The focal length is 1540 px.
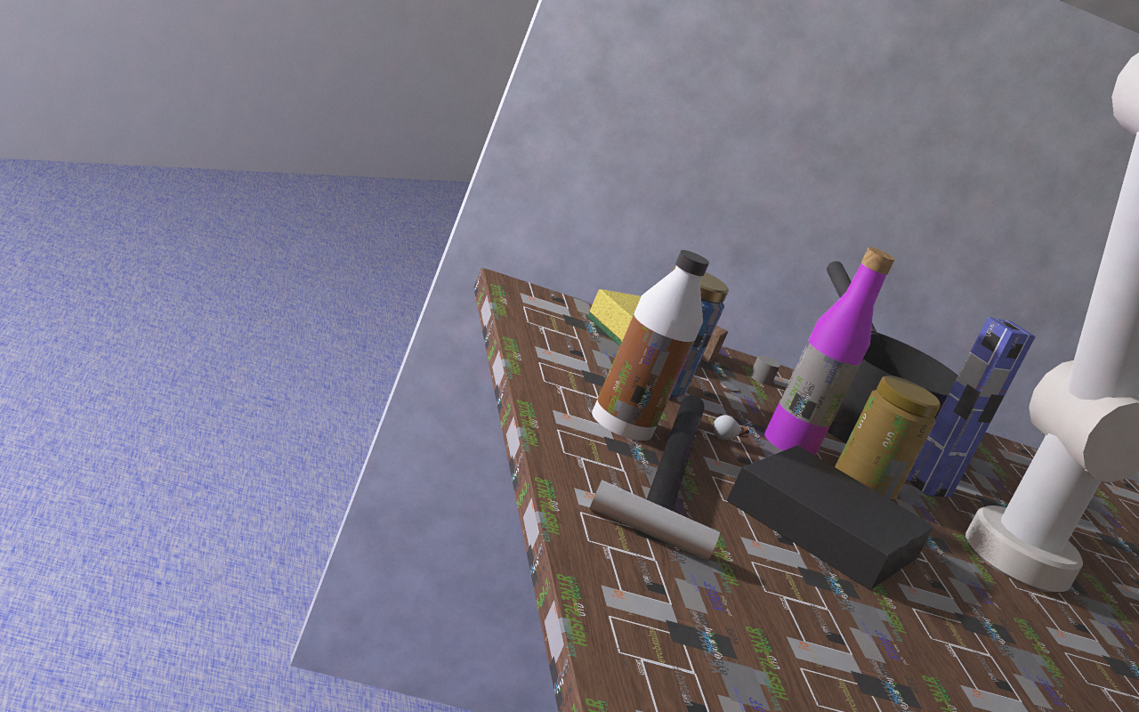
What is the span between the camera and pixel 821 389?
1.615 meters

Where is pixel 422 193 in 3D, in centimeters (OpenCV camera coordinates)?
(-46.2, -50.9, 483.0)

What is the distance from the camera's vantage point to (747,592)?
1.288 metres

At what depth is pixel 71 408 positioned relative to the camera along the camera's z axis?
2712 millimetres

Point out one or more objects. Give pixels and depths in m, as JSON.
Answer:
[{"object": "jar", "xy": [889, 435], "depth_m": 1.581}, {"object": "box", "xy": [830, 515], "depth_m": 1.411}]

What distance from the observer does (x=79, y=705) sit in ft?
6.564

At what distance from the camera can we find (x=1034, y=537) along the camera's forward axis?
155.4cm

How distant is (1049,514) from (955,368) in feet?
2.228

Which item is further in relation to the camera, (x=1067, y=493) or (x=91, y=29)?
(x=91, y=29)

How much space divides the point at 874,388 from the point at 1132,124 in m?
0.427

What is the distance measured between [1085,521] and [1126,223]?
503 mm

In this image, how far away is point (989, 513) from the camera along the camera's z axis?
159.6 cm

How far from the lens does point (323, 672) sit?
2270 millimetres

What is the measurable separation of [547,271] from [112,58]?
2.151 metres

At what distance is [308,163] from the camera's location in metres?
4.534

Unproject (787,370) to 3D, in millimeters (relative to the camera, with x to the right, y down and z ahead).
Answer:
(271, 18, 1916)

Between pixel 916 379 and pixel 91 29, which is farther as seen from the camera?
pixel 91 29

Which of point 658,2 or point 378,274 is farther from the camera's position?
point 378,274
